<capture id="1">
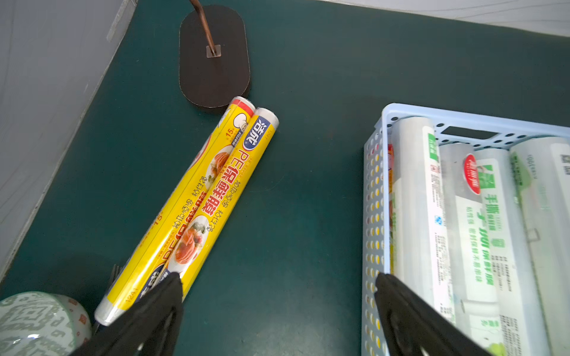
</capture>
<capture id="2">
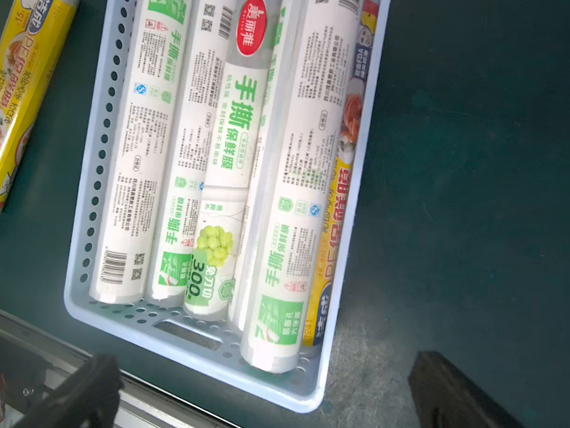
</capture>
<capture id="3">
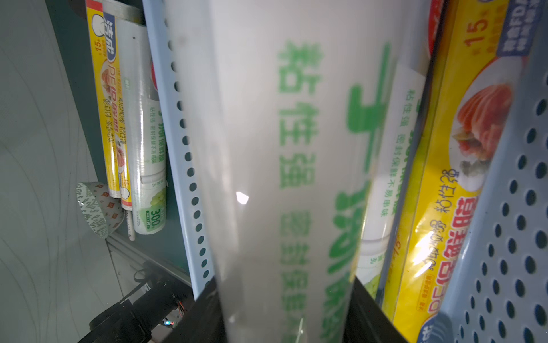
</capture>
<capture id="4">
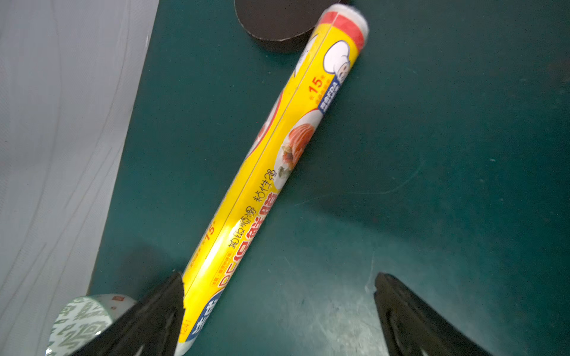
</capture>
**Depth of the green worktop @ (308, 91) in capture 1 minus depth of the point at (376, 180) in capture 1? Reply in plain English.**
9.9 centimetres farther.

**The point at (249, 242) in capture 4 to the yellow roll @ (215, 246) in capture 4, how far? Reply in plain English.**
~2.7 centimetres

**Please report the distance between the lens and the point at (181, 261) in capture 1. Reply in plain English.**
Roughly 23.3 centimetres.

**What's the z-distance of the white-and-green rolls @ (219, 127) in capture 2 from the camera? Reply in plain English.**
Maybe 28.1 centimetres.

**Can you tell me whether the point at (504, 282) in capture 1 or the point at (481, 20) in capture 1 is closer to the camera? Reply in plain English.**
That would be the point at (504, 282) in capture 1.

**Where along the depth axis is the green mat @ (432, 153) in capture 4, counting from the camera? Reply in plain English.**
About 15.1 centimetres from the camera.

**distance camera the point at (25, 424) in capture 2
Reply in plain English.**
Somewhere near 6.6 centimetres.

